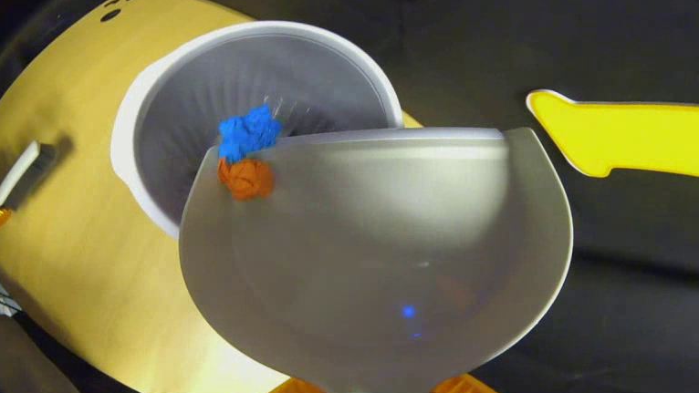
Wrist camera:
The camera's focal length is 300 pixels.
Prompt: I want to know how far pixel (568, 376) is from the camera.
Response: 15 inches.

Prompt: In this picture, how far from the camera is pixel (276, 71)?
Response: 11 inches.

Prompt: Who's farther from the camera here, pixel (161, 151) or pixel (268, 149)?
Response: Pixel (161, 151).

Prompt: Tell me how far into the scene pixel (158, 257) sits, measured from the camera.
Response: 15 inches.

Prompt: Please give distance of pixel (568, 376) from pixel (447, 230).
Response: 25 inches.

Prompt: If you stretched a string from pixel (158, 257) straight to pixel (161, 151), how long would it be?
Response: 9 inches.

